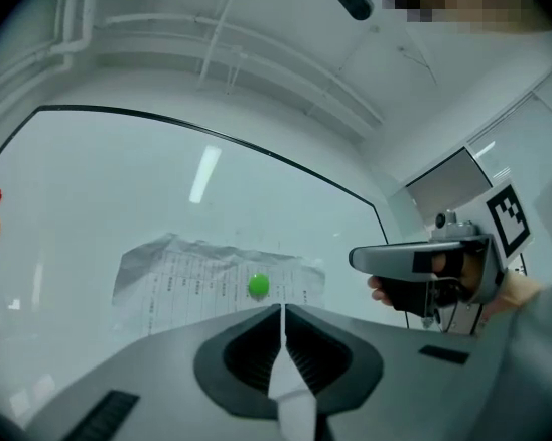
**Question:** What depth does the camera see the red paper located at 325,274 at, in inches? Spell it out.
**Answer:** not in frame

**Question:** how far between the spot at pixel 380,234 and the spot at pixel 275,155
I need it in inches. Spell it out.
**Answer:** twenty inches

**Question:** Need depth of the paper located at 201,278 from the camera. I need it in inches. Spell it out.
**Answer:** seven inches

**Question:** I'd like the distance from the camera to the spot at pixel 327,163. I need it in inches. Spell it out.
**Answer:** fifty-three inches

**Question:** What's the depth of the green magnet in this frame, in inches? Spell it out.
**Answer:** eight inches

